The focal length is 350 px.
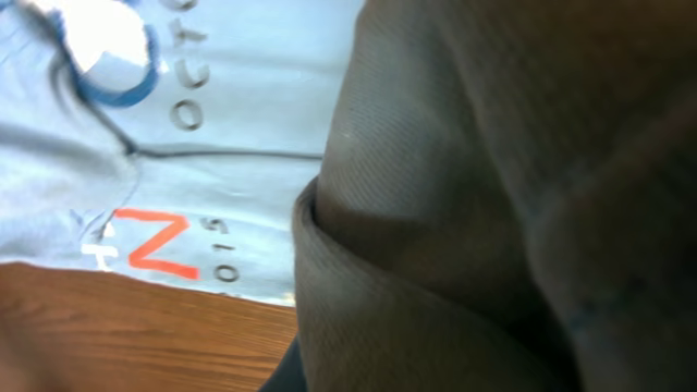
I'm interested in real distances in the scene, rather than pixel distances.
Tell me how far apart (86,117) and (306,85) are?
0.445 ft

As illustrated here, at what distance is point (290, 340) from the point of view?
232 millimetres

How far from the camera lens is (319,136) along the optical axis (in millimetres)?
159

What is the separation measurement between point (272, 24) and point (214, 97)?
47 millimetres

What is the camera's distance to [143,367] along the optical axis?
1.019ft

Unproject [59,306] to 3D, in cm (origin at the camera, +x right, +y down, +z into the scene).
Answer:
(-25.1, 9.8, 30.7)

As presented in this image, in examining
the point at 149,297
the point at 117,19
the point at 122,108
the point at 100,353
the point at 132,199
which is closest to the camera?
the point at 117,19

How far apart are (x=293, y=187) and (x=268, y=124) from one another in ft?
0.106

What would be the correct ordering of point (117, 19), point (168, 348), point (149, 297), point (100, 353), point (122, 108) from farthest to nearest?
point (100, 353) > point (168, 348) > point (149, 297) > point (122, 108) > point (117, 19)

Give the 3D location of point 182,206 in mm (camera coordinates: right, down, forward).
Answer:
(-93, 7, 201)

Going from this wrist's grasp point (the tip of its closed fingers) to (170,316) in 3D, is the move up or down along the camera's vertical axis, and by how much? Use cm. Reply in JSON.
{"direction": "down", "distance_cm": 5.6}

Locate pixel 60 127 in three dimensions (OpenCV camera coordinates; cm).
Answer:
(-16.5, -3.9, 20.3)

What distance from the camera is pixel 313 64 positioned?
5.78 inches

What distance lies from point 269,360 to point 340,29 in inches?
8.68

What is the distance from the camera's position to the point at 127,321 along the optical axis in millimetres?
284

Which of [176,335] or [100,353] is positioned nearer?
[176,335]

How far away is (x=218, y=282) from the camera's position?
0.724 ft

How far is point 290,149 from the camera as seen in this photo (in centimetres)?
16.7

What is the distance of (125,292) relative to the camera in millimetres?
267

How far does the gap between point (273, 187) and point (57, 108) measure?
0.138 metres

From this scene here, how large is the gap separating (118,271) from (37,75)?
12.9cm

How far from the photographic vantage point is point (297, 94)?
0.508ft

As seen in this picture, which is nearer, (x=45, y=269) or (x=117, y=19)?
(x=117, y=19)

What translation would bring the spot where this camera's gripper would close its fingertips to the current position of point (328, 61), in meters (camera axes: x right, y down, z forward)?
(-0.007, -0.089, 0.049)

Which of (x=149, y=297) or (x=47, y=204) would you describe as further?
(x=149, y=297)

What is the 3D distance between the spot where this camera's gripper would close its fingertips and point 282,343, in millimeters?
161
